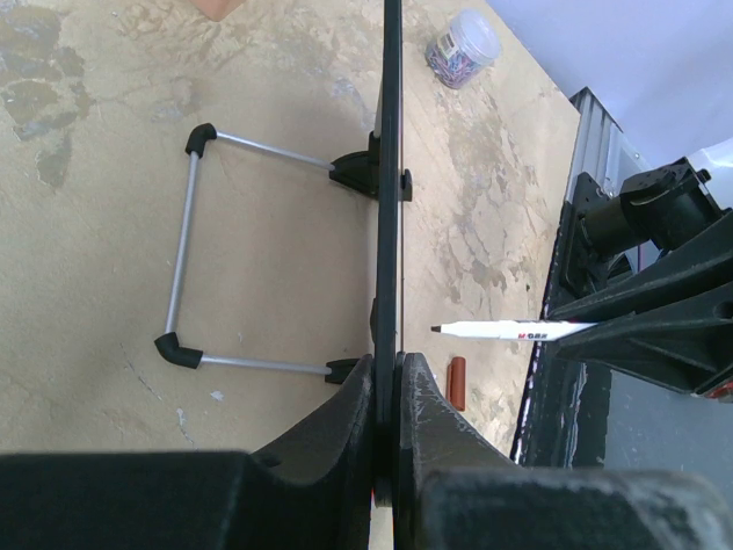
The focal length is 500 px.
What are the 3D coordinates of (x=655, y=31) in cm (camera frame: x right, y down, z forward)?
(39.9, -33.6, 64.5)

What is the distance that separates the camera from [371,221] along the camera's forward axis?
40.5 centimetres

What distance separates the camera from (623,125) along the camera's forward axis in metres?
0.761

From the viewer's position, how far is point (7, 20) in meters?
0.302

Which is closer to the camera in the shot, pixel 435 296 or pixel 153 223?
pixel 153 223

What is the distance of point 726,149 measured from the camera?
437 millimetres

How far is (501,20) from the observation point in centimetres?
71.4

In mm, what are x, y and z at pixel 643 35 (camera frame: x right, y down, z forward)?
(385, -335, 655)

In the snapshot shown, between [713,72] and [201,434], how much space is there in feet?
2.564

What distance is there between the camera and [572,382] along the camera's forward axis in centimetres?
47.0

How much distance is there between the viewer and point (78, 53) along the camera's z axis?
0.318 m

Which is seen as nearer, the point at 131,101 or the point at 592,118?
the point at 131,101

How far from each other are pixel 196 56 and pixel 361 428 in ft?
1.147

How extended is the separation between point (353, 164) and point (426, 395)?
319 millimetres

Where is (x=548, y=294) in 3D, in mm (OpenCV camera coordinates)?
(191, 20, 504)

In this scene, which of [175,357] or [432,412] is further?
[175,357]

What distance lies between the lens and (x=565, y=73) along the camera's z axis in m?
0.738

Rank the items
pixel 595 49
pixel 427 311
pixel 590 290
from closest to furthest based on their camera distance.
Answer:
pixel 427 311 → pixel 590 290 → pixel 595 49

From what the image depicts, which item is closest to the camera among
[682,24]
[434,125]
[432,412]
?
[432,412]

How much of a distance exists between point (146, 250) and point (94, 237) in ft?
0.085

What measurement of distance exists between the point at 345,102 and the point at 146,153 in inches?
6.98

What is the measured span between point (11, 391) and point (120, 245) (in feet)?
0.290

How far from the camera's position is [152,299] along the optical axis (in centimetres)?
29.1
